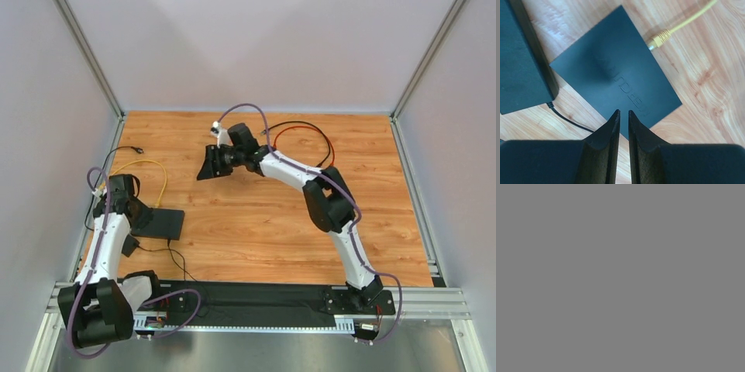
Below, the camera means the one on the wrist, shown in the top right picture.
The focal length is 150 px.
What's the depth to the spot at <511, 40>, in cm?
Roughly 13.0 cm.

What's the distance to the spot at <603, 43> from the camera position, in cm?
Close to 16.0 cm.

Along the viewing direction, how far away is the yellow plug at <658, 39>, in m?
Roughly 0.182 m.

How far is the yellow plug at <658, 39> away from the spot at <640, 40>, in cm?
About 2.8 cm apart.

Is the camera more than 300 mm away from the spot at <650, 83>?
No

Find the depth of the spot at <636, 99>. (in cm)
Roughly 20.0 cm.

